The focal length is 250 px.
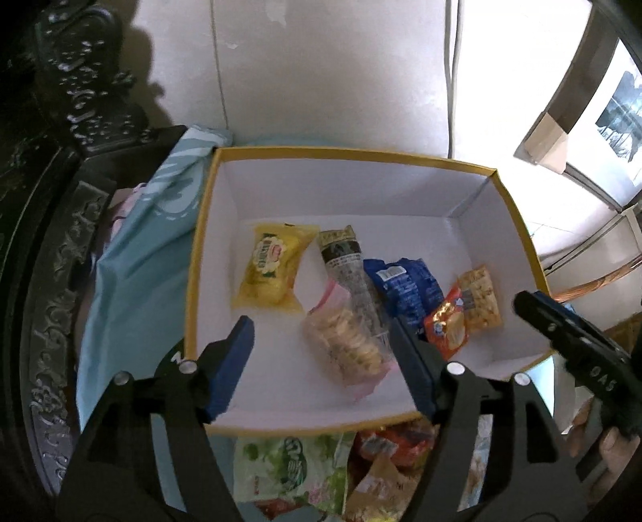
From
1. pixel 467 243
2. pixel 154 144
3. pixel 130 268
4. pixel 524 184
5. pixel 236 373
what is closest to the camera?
pixel 236 373

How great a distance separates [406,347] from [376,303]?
154 mm

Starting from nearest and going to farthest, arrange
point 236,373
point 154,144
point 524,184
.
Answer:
1. point 236,373
2. point 154,144
3. point 524,184

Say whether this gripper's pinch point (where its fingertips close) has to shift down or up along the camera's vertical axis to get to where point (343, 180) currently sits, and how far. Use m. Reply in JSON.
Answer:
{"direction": "up", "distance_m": 0.114}

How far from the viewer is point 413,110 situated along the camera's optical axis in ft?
0.890

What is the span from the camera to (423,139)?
1.029 ft

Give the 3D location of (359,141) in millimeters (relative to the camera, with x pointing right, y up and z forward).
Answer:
(58, 164, 326)

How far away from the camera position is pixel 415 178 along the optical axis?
25.2 cm

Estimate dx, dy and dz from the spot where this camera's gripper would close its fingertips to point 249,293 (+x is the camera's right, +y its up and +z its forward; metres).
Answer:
(-0.069, -0.003, 0.104)

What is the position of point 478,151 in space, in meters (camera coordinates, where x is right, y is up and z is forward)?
(0.261, 0.170, 0.318)

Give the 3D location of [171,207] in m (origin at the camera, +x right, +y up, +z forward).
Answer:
(-0.175, 0.056, 0.251)

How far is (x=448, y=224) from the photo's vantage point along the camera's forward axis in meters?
0.330

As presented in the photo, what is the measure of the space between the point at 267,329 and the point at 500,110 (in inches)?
16.82

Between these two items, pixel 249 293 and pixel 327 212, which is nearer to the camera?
pixel 249 293

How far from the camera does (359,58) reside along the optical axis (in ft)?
0.695

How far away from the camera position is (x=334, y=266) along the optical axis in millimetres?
261

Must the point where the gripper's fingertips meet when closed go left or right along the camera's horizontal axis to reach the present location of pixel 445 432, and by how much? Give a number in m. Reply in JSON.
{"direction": "right", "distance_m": 0.033}

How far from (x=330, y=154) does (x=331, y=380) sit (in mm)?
220

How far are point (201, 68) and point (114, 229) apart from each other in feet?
0.834

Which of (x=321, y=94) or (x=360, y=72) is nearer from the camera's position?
(x=360, y=72)

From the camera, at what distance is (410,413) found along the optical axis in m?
0.120

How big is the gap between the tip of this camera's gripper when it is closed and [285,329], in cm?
12.6

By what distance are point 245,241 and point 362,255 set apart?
138mm

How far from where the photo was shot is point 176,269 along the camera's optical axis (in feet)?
0.862

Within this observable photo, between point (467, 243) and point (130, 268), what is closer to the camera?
point (130, 268)

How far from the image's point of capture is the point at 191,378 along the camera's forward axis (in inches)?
2.56

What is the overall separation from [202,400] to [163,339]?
8.86 inches
